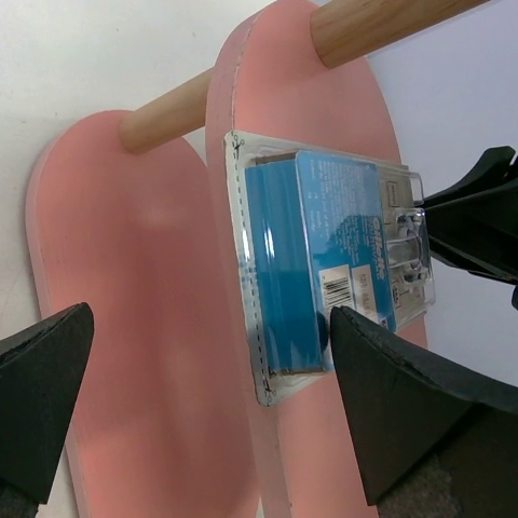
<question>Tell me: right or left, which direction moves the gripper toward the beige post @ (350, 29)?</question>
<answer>Right.</answer>
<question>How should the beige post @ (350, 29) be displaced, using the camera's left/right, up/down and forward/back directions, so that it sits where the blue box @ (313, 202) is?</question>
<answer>Left 2.7 cm, down 8.8 cm, back 4.4 cm.</answer>
